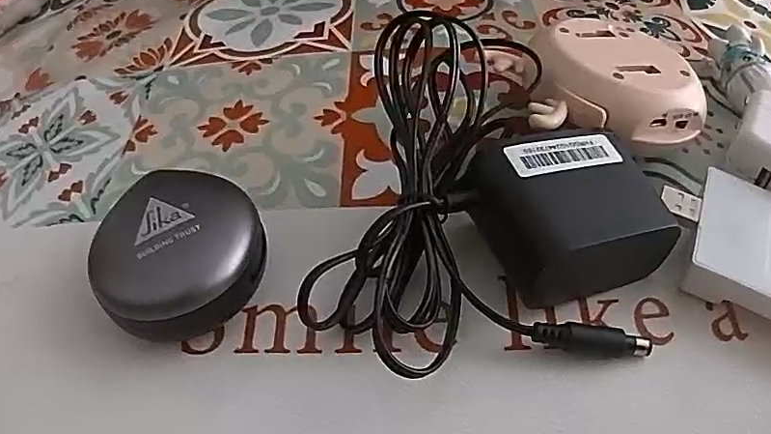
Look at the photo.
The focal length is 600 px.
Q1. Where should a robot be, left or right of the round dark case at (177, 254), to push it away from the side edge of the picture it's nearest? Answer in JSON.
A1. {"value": "left"}

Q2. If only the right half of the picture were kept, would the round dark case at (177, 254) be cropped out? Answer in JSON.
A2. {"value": "yes"}

